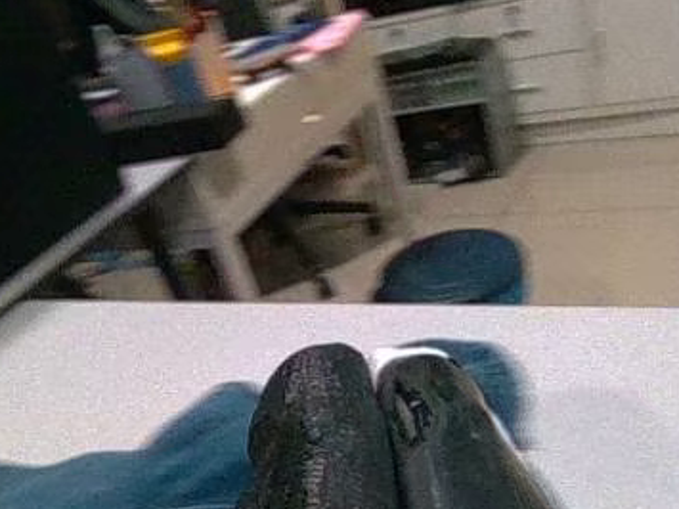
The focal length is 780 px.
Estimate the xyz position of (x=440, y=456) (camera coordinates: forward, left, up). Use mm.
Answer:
(68, -9, -18)

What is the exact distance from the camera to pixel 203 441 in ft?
1.195

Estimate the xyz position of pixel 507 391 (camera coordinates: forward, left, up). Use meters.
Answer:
(0.305, -0.066, -0.054)

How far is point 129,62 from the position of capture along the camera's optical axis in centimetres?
103.7

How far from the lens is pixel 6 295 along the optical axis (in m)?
0.762

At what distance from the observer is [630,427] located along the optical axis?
1.241 ft

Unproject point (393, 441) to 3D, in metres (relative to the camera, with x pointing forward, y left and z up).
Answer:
(0.075, -0.005, -0.018)

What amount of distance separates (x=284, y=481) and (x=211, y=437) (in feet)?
1.021

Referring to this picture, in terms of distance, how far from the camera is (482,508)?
0.203 feet

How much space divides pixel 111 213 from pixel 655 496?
27.38 inches

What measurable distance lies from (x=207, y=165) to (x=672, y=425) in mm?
740

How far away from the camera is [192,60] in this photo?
3.522 feet

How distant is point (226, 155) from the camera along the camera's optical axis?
3.410ft

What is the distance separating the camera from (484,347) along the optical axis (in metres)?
0.327

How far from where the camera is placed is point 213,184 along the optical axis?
1014 mm
